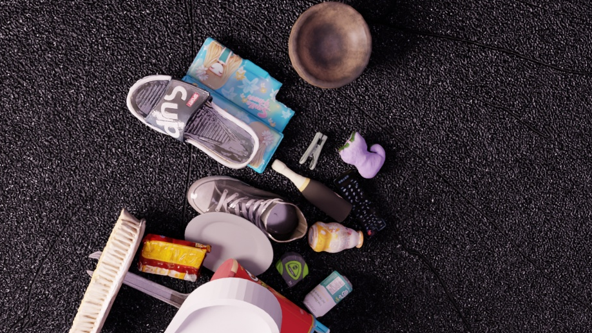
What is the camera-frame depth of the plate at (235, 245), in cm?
115.1
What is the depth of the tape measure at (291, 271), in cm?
122.7
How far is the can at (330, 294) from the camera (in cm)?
123.9
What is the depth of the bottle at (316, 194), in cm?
120.5
